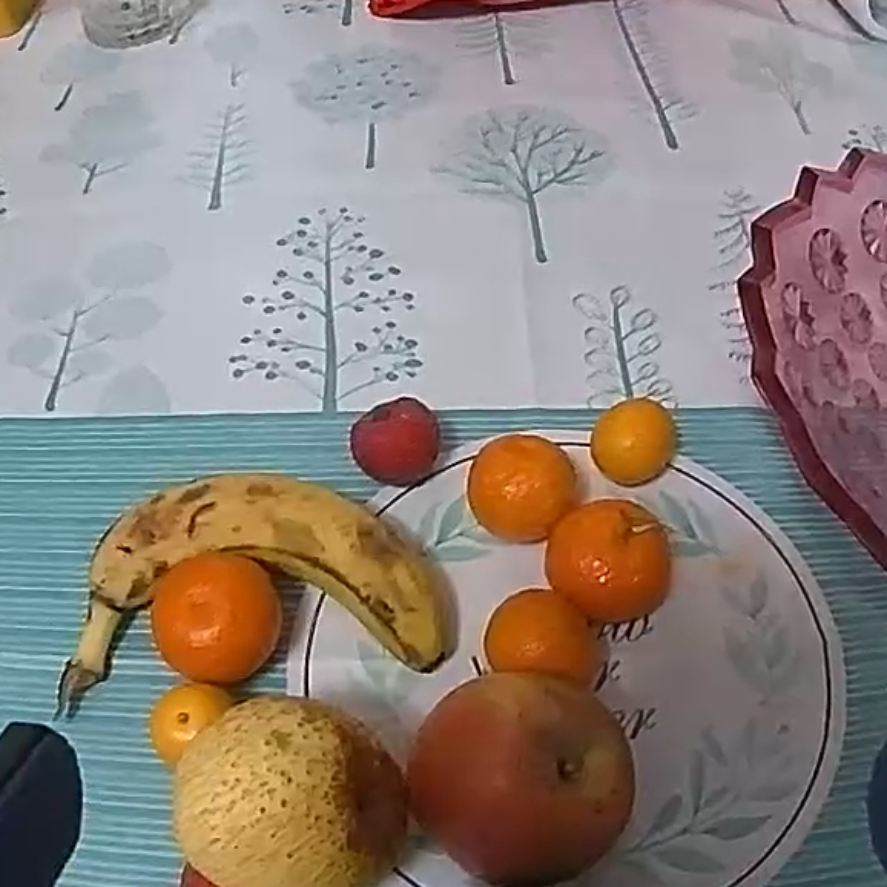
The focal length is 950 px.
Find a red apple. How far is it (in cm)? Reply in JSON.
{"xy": [522, 778], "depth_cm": 25.3}
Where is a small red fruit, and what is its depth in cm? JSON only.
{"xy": [393, 436], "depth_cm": 35.4}
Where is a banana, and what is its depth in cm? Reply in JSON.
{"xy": [283, 540], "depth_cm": 33.0}
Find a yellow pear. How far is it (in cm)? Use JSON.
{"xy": [289, 826], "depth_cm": 23.3}
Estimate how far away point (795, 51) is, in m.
0.568
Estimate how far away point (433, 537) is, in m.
0.361
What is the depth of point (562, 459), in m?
0.345
